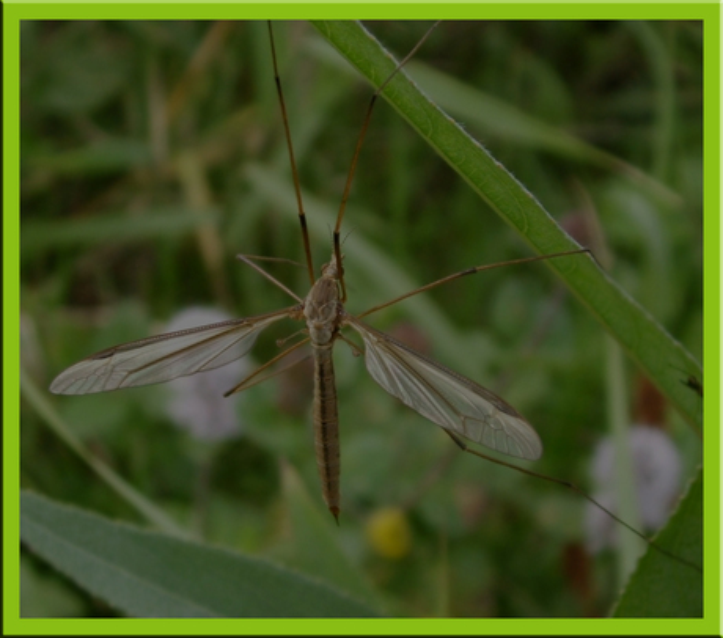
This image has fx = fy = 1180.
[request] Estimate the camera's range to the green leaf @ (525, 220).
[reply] Around 4.4 inches.
